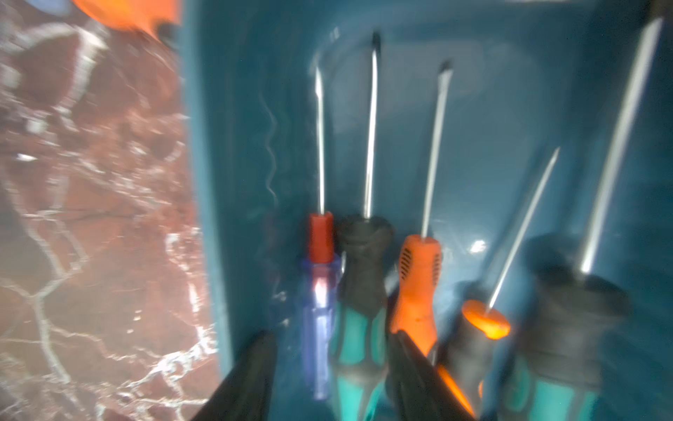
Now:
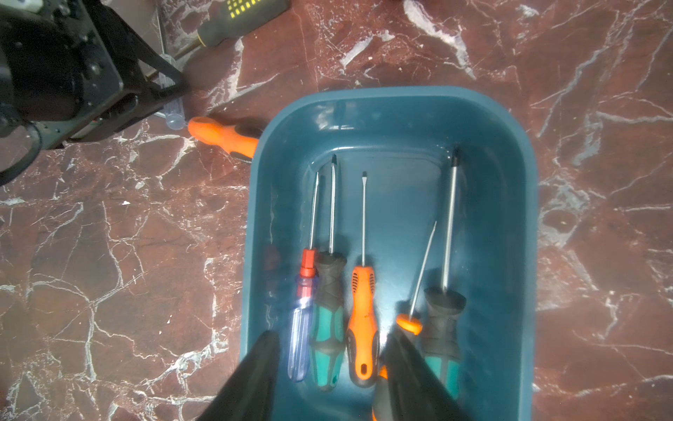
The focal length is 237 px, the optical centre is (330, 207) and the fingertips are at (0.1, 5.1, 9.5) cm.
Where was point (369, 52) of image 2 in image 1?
out of view
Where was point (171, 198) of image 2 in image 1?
[90, 145]
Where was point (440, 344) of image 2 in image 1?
[569, 366]
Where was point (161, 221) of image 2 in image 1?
[86, 182]
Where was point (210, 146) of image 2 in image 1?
[127, 39]
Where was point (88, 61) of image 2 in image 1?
out of view
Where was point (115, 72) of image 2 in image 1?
out of view
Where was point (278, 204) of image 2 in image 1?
[276, 134]
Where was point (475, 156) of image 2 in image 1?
out of view
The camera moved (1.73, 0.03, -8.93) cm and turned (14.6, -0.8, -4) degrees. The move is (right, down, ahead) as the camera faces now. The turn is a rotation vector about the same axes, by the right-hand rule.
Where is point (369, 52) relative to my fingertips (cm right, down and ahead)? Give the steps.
Same point in image 1: out of view, so can't triangulate
Depth ≈ 20.9 cm
Right of the camera ≈ 3.5 cm
Down from the camera ≈ -12.8 cm
Offset = (right, down, depth) − fingertips = (3.5, -12.8, 20.9) − (0.1, 5.1, 9.5) = (3.4, -17.9, 11.4) cm
Between the fingers? no
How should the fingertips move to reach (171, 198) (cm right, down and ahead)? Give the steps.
Same point in image 1: (90, 145)
Lens distortion: small
Without the rotation = (90, 145) rotated by (-14.6, 0.8, 4) degrees = (109, 192)
Parallax in x = 109 − 171 = -62 px
Pixels from centre = 109 − 330 = -221 px
Depth = (focal length × move right − pixels from centre × move ahead) / parallax = (237 × 1.73 − (-221) × (-8.93)) / (-62) = (410.01 − 1973.53) / (-62) = -1563.52 / (-62) = 25.2 cm
Right of the camera = (x − centre x) × depth / focal length = (171 − 330) × 25.2 / 237 = -16.9 cm
Down from the camera = (y − centre y) × depth / focal length = (198 − 207) × 25.2 / 237 = -1.0 cm
Offset = (right, down, depth) − fingertips = (-16.9, -1.0, 25.2) − (0.1, 5.1, 9.5) = (-17.0, -6.1, 15.7) cm
Between the fingers? no
